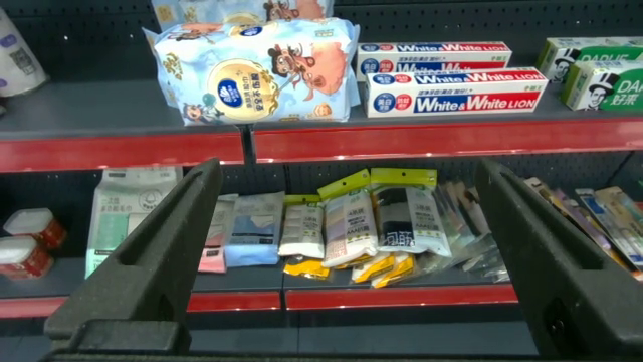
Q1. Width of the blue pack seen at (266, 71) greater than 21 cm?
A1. nope

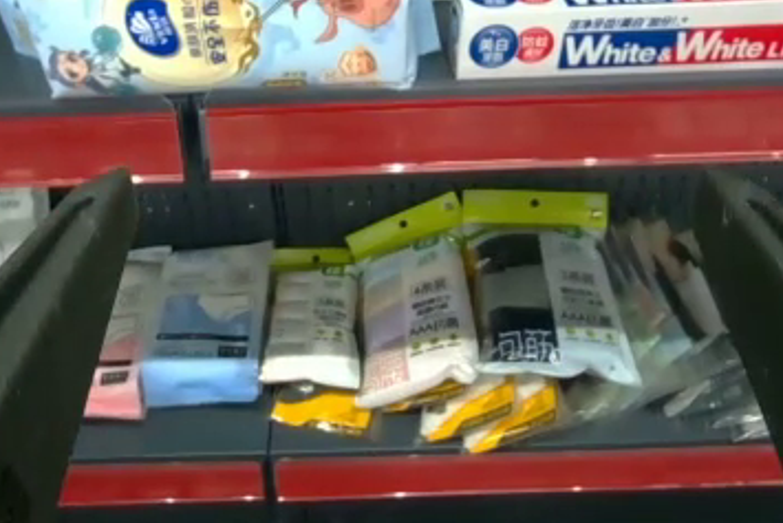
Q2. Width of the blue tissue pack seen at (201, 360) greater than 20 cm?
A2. nope

